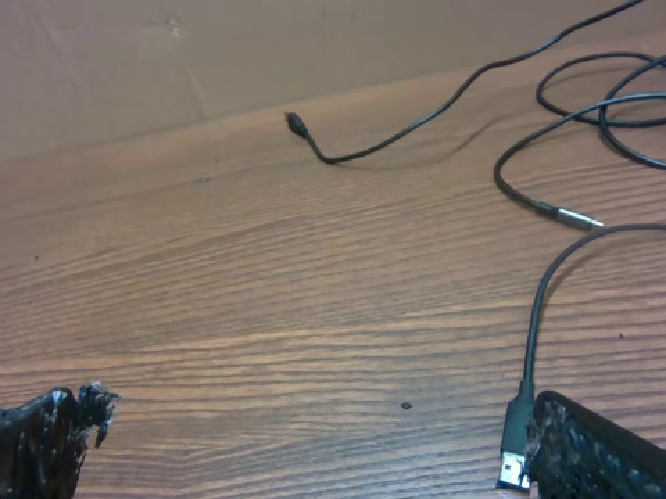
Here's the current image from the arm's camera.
Prompt: How much does the wrist need to advance for the fingertips to be even with the small plug seen at [296, 124]? A rough figure will do.
Response: Roughly 43 cm

Prompt: What is the lateral distance, with direction, from the gripper tips to the small plug seen at [296, 124]? A rough figure will do.
Response: 2 cm left

